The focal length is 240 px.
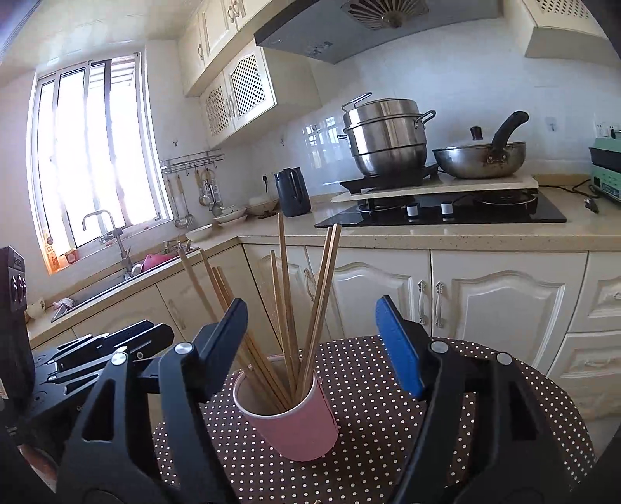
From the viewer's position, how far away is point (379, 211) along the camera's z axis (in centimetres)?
79.5

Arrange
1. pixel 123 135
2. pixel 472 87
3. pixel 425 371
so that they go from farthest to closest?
1. pixel 123 135
2. pixel 472 87
3. pixel 425 371

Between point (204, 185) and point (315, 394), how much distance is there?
5.150ft

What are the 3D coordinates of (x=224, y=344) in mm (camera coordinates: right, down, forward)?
(-36, 44, 88)

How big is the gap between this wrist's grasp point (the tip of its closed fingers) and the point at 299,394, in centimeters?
13.7

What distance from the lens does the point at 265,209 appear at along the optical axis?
1.556m

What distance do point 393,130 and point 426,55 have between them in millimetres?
531

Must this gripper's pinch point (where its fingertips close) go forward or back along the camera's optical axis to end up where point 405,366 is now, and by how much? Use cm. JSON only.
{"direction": "back", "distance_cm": 5.3}

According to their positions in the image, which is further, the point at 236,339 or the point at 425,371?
the point at 236,339

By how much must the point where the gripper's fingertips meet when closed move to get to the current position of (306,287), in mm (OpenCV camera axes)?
(-21, 144, 748)

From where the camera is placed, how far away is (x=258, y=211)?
153.3 centimetres

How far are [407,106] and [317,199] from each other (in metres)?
0.863

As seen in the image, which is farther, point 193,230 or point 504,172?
point 193,230

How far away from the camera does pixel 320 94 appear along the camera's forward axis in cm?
115.7

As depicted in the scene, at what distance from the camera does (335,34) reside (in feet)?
2.379

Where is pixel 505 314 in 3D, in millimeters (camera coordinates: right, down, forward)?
(464, 182, 414)

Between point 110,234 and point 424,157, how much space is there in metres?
1.621

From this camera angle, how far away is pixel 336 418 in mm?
234

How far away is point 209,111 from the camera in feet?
4.454

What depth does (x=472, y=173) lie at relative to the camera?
523mm

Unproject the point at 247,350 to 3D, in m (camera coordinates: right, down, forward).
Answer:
(-0.066, 0.114, 0.219)

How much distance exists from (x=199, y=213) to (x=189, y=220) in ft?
0.306

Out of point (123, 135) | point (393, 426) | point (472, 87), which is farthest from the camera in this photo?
point (123, 135)

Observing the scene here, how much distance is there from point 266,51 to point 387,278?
1147mm

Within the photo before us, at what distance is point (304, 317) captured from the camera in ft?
3.193

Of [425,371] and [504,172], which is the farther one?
[504,172]

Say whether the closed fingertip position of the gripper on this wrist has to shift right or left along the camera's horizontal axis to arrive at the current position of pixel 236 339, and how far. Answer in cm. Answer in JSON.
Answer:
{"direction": "left", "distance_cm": 3.6}
